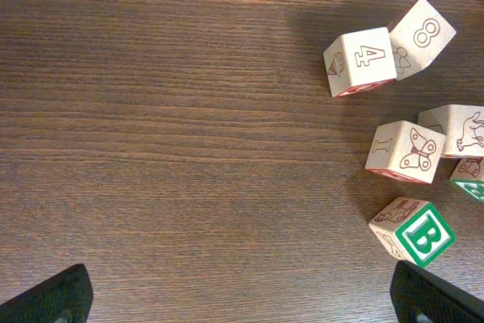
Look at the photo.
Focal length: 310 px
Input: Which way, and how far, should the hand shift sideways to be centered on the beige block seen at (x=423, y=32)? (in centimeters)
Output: right by 10.6 centimeters
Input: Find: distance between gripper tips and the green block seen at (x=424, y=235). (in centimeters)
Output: ~13.7 centimeters
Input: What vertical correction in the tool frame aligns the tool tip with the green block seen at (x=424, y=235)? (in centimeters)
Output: down by 4.1 centimeters
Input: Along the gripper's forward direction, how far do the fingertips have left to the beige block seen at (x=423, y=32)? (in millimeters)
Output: ~125 millimeters
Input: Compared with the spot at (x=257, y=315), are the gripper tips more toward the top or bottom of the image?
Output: top
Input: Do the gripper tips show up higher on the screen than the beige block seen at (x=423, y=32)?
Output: no
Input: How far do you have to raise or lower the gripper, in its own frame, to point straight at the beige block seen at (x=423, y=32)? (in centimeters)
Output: up by 6.7 centimeters
